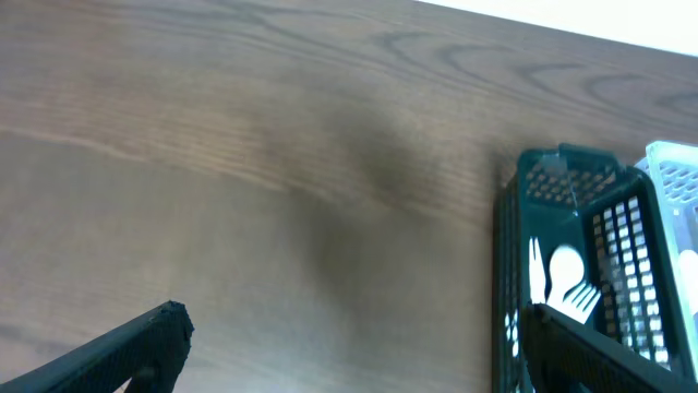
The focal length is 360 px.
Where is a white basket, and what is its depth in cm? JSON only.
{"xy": [670, 164], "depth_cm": 36.5}
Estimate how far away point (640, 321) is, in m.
0.314
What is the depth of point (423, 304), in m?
0.351
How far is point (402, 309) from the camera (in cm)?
34.7
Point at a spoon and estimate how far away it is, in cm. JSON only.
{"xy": [565, 261], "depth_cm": 37.0}
